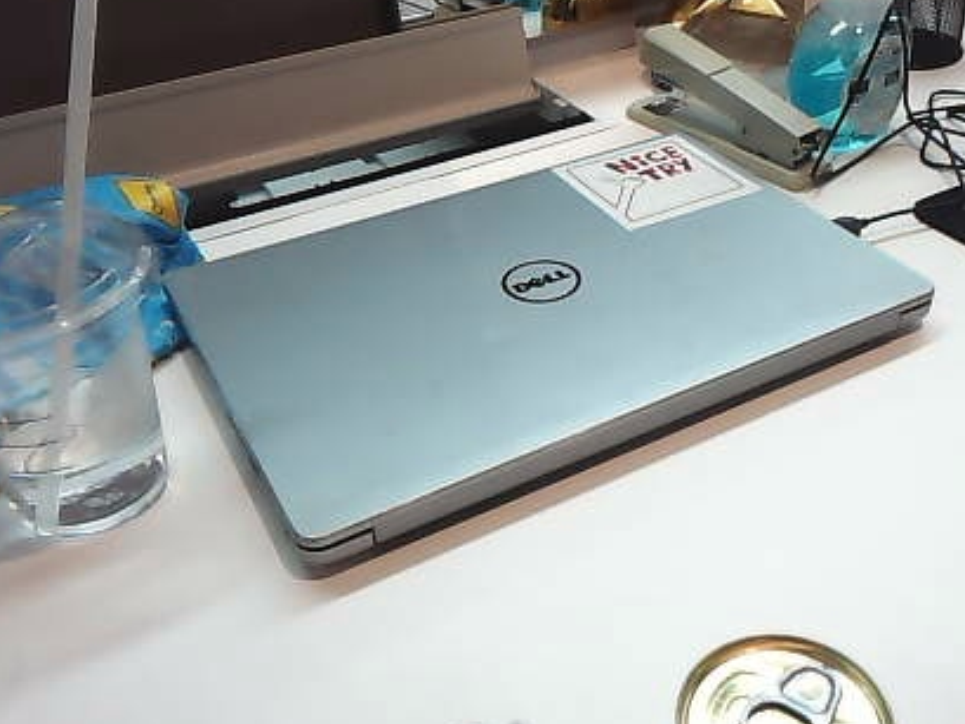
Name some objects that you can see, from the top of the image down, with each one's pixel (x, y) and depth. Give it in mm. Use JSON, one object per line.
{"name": "gray stapler", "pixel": [704, 95], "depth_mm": 691}
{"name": "silver laptop", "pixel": [390, 378], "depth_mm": 472}

